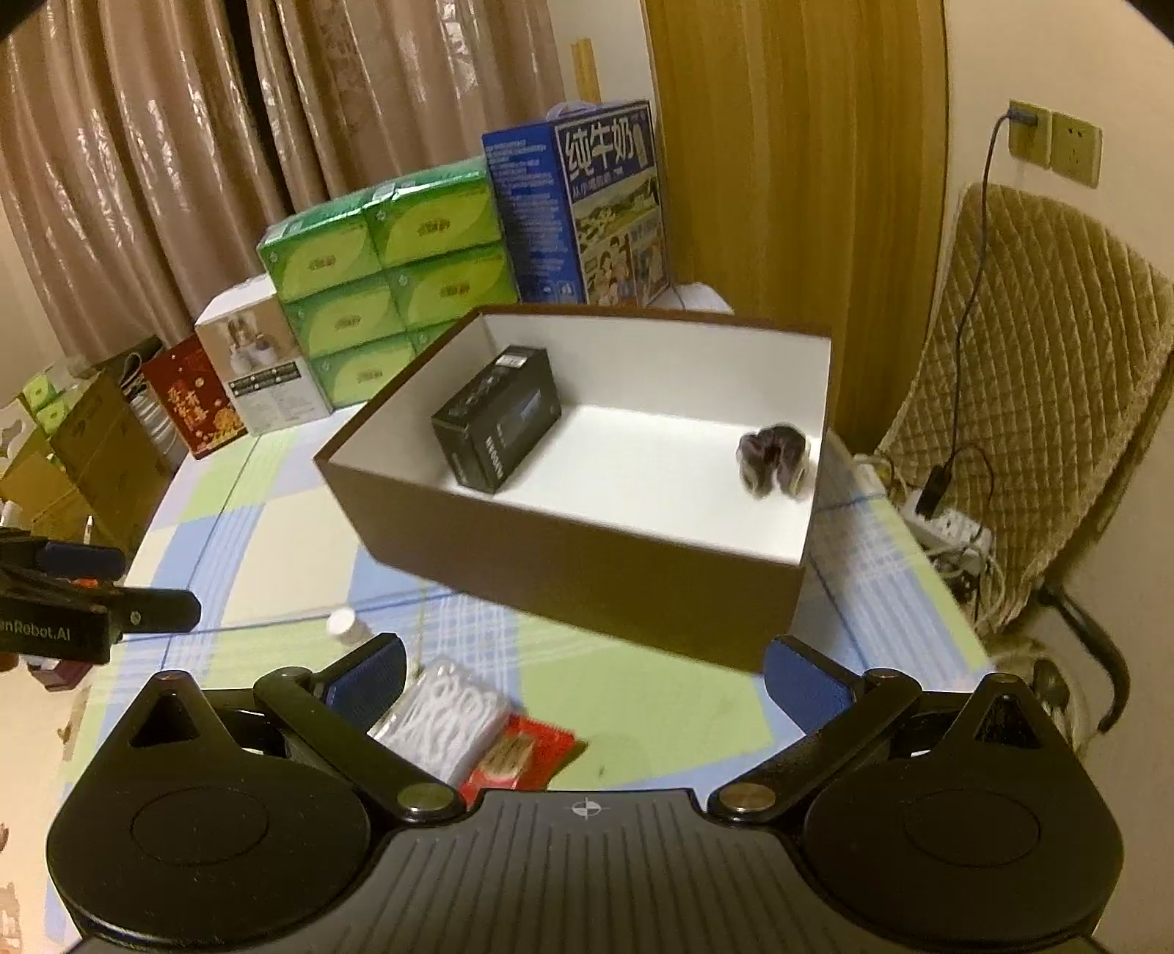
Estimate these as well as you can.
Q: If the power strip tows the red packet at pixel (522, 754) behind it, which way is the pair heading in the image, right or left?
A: Right
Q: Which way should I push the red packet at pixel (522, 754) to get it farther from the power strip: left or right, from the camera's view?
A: Left
